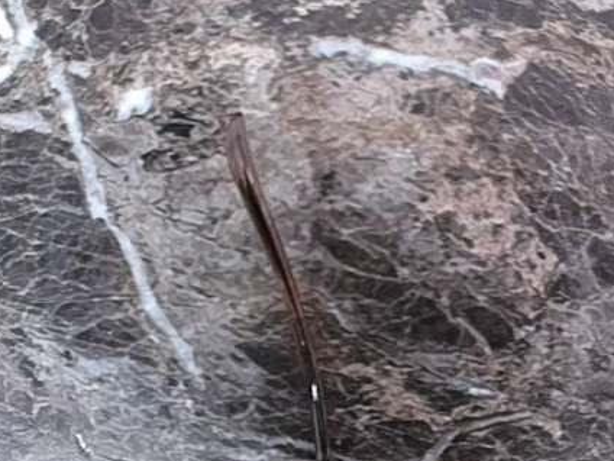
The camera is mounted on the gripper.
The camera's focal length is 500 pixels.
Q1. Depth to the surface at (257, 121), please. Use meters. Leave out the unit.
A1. 0.101

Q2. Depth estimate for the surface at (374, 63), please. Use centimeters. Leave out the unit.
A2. 9.9

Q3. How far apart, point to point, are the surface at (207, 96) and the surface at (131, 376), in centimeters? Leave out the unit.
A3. 6.2

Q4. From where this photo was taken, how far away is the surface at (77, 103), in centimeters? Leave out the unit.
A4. 10.5

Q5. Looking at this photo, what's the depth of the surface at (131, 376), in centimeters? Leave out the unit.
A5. 10.0

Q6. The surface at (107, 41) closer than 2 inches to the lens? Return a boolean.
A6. false

